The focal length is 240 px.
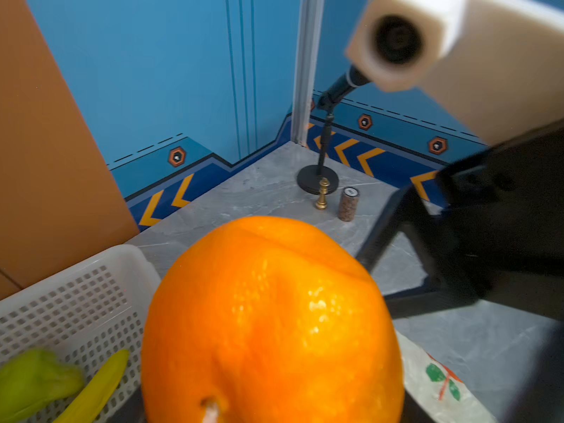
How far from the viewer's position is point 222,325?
2.26 inches

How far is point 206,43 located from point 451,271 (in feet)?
1.802

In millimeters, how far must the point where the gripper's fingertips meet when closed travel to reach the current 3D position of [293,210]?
494

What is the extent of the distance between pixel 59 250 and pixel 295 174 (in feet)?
1.807

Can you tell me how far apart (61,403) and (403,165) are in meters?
0.840

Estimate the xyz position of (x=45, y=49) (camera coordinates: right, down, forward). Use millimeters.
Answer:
(-317, -203, 300)

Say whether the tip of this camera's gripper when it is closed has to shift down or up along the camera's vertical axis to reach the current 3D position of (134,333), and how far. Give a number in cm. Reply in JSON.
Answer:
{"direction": "down", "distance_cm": 13.2}

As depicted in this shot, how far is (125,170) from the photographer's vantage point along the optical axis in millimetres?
456

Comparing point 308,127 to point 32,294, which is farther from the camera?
point 308,127

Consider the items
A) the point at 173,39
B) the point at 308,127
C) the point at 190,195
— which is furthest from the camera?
the point at 308,127

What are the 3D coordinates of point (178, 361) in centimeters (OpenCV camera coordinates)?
(-2.5, 3.4, 5.7)

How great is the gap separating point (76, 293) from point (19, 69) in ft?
0.953

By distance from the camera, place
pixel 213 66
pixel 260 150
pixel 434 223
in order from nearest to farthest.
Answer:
pixel 434 223, pixel 213 66, pixel 260 150

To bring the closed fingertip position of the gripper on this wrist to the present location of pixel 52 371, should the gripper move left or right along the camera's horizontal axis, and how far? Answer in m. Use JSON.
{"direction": "left", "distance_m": 0.288}

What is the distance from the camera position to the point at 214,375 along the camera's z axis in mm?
55

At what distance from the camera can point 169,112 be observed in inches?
18.71

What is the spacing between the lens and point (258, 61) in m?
0.601

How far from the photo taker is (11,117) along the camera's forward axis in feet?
0.987

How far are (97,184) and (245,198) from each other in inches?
12.13

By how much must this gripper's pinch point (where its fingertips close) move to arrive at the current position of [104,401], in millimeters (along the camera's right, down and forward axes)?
(-220, 175, 196)

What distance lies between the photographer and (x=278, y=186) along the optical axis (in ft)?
2.131

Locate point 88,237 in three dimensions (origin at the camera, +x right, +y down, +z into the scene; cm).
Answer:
(-37.8, 4.7, 44.7)

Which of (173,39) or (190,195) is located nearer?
(173,39)

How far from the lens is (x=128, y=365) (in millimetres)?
339

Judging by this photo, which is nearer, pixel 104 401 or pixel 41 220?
pixel 104 401

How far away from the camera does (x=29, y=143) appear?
32.6cm

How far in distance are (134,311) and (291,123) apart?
2.265 feet
